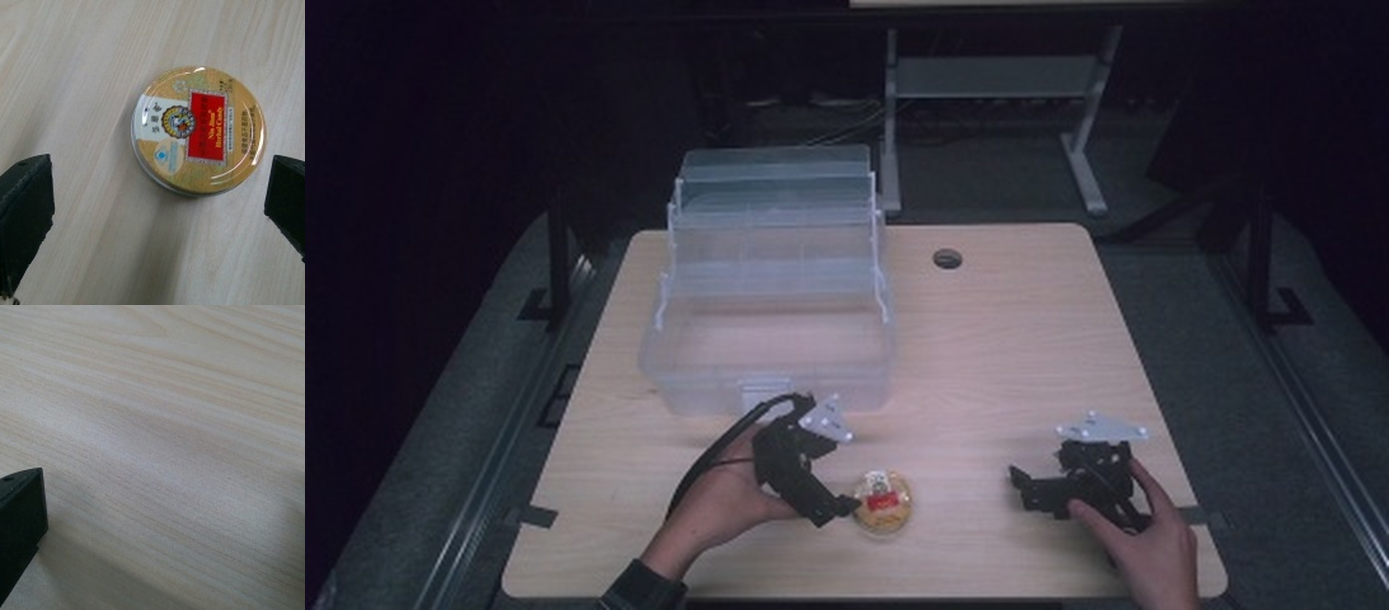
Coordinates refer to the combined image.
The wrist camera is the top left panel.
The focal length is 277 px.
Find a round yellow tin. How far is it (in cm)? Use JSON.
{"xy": [198, 130], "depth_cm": 14.3}
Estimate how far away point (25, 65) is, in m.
0.174
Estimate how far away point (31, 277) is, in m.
0.141
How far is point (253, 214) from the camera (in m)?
0.157
